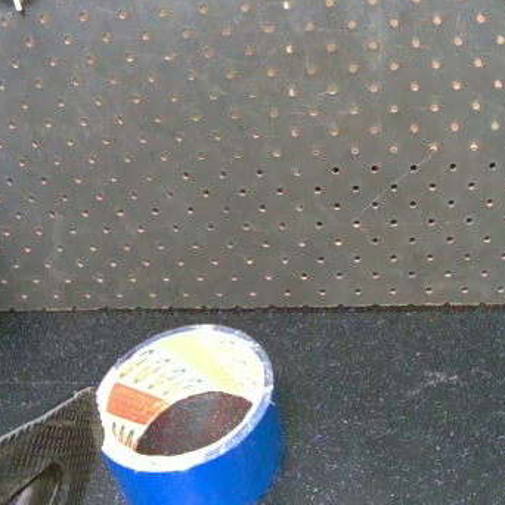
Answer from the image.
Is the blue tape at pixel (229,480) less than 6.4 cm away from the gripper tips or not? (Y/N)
N.
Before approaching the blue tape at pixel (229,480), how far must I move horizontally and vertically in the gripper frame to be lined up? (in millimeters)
left by 44 and down by 123
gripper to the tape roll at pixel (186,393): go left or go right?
left
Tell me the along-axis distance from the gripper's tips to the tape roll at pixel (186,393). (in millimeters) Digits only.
141
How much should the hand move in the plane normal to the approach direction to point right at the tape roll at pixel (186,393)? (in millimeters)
left by 86 and down by 146
